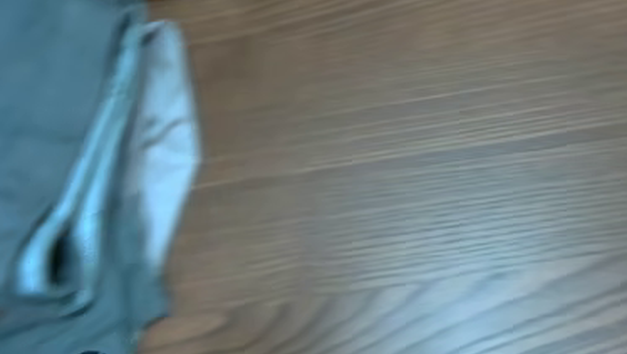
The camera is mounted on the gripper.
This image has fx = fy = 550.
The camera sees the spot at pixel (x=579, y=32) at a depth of 41 centimetres.
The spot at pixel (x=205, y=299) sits 37 centimetres from the camera.
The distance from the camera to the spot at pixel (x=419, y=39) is 42 centimetres.
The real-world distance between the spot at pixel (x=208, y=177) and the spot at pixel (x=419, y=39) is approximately 19 centimetres.
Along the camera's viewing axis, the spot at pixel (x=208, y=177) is 40 centimetres out.
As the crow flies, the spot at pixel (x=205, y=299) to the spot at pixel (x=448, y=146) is 20 centimetres.
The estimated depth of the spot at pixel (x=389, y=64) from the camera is 41 centimetres.
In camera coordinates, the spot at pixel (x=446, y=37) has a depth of 42 centimetres.
